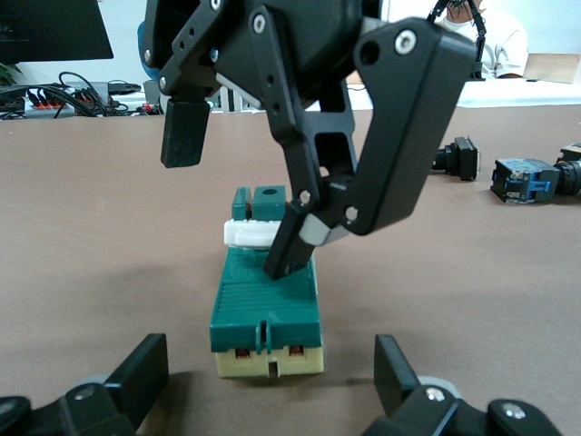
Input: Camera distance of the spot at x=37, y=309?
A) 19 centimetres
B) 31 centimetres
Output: A)
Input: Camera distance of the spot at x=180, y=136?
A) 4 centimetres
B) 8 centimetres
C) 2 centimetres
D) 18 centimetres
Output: D)
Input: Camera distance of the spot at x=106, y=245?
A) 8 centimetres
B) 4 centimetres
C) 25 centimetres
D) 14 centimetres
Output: C)
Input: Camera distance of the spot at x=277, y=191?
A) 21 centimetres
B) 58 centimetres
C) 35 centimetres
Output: A)
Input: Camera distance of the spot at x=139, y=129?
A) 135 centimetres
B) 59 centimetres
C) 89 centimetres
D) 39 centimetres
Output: B)
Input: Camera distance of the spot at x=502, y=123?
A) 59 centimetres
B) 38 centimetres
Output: A)
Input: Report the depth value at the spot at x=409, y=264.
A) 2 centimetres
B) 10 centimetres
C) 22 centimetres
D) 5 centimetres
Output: C)
